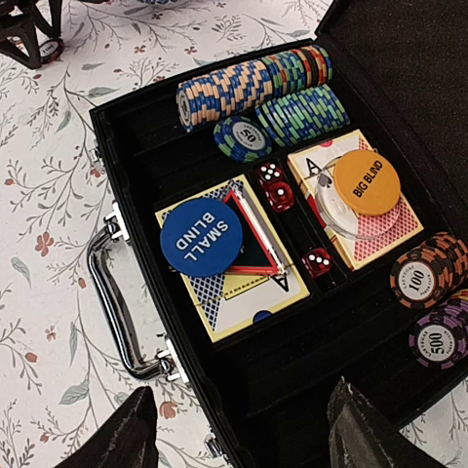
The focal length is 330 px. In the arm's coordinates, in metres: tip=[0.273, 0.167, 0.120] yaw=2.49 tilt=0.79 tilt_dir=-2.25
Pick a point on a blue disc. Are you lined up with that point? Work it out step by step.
Blue disc: pixel (202, 231)
Where the gripper would land, going straight down: (240, 375)
Gap right in the picture ≈ -0.021 m
Gap up in the picture ≈ 0.083 m
Picture right, in the arm's axes = (cos(yaw), sin(yaw)) = (cos(2.49), sin(2.49)) = (-0.795, 0.606)
Picture up, in the arm's axes = (-sin(yaw), cos(yaw)) = (-0.606, -0.795)
Move = gap right · picture right + gap up · picture up = -0.021 · (-0.795, 0.606) + 0.083 · (-0.606, -0.795) = (-0.034, -0.079) m
Target = tip + move = (0.273, 0.167) + (-0.034, -0.079) = (0.239, 0.088) m
Length of the move = √((-0.034)² + (-0.079)²) = 0.086 m
Lined up (within 0.02 m)? 0.086 ≥ 0.02, so no
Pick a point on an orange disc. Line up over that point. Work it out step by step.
Orange disc: pixel (367, 180)
Where the gripper would land, going straight down: (240, 375)
Gap right in the picture ≈ 0.085 m
Gap up in the picture ≈ 0.118 m
Picture right, in the arm's axes = (cos(yaw), sin(yaw)) = (cos(2.49), sin(2.49)) = (-0.795, 0.606)
Picture up, in the arm's axes = (-sin(yaw), cos(yaw)) = (-0.606, -0.795)
Move = gap right · picture right + gap up · picture up = 0.085 · (-0.795, 0.606) + 0.118 · (-0.606, -0.795) = (-0.139, -0.042) m
Target = tip + move = (0.273, 0.167) + (-0.139, -0.042) = (0.134, 0.125) m
Length of the move = √((-0.139)² + (-0.042)²) = 0.145 m
Lined up before the move (within 0.02 m)? 0.145 ≥ 0.02, so no
